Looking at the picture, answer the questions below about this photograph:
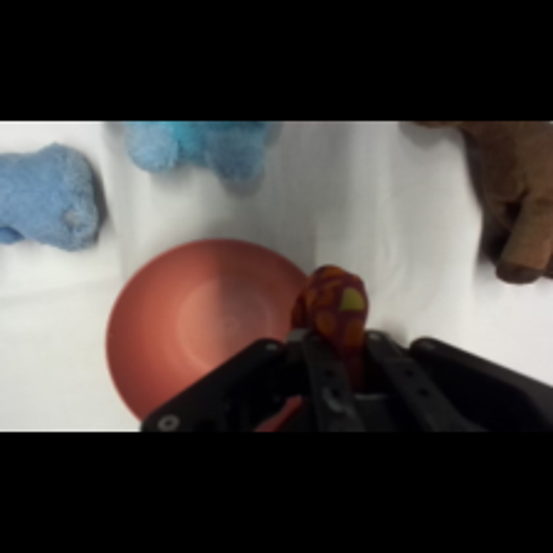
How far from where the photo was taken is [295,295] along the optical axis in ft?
0.86

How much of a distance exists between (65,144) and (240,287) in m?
0.19

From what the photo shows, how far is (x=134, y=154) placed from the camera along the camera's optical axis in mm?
205

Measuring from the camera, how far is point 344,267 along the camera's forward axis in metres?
0.29

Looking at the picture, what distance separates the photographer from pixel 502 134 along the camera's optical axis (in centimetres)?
22.9

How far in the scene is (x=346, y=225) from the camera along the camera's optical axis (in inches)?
10.97

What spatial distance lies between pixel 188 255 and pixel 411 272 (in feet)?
0.68

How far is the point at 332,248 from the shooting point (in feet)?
0.92

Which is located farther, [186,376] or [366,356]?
[186,376]

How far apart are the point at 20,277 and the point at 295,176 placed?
26.6 centimetres

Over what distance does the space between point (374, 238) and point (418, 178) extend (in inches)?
2.61

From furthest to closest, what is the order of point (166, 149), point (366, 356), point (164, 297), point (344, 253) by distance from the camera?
point (344, 253) → point (164, 297) → point (166, 149) → point (366, 356)

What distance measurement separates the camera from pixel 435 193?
277mm

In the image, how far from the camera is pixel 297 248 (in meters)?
0.28

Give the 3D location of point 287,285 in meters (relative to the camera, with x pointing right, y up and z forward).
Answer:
(0.009, -0.004, 0.259)

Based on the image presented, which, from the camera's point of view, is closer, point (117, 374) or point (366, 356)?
point (366, 356)

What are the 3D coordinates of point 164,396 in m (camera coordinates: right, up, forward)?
(-0.101, -0.103, 0.265)
